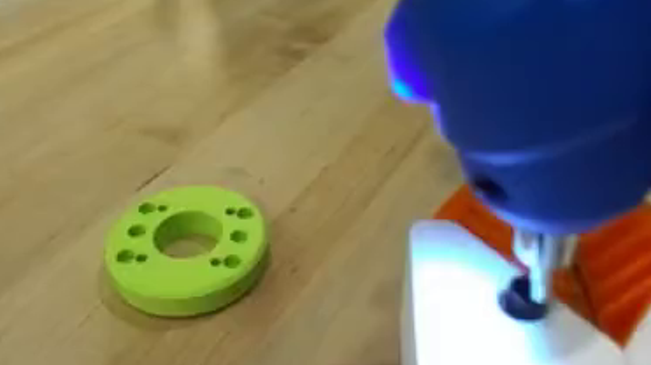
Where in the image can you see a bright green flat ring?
[188,248]

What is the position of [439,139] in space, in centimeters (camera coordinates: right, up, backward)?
(8.7, 3.3, -48.0)

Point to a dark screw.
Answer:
[523,299]

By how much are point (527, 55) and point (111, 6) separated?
632 millimetres

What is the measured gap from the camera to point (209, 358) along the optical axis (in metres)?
0.338

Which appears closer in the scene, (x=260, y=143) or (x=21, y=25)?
(x=260, y=143)

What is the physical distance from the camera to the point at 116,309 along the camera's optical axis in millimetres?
362

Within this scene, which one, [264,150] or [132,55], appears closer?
[264,150]

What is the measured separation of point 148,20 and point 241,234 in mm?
326

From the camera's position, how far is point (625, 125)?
0.250ft

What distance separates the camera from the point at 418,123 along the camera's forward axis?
495 millimetres

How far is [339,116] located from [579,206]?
1.371ft

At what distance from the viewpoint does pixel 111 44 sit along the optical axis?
581 mm

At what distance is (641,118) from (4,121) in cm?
50.0

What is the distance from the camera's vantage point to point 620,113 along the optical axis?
0.075 m

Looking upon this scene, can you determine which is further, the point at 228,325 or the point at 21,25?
the point at 21,25

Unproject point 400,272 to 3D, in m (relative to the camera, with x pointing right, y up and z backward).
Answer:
(0.045, -0.053, -0.380)

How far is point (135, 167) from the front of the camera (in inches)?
17.79

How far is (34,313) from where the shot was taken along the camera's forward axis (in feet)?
1.182
